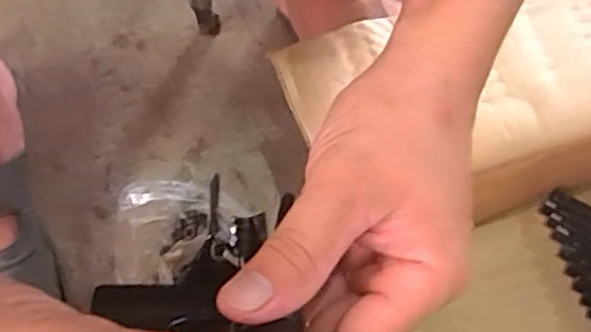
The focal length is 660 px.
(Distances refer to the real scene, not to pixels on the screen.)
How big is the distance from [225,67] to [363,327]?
41.0cm

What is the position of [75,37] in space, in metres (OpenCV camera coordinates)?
(-0.199, -0.114, 0.628)

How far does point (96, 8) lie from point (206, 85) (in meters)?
0.135

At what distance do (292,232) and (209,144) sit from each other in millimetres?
356

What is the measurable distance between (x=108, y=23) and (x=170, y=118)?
120 millimetres

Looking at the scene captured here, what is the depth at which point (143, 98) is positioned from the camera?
59.7cm

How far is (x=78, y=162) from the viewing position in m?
0.583

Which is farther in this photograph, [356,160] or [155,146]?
[155,146]

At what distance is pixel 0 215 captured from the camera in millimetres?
490

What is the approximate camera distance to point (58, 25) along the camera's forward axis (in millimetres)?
634

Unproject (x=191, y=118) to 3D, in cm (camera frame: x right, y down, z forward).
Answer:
(-9.0, -3.9, 58.6)

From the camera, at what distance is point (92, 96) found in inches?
23.66

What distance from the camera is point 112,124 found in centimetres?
58.8

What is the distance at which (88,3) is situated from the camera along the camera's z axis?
0.646 metres

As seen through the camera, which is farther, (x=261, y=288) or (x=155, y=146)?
(x=155, y=146)

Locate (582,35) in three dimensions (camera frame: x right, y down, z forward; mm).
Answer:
(193, -86, 448)

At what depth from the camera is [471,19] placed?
0.254m

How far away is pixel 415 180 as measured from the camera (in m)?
0.230

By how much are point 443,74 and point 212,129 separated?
0.356 m

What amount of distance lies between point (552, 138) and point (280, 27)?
0.306m
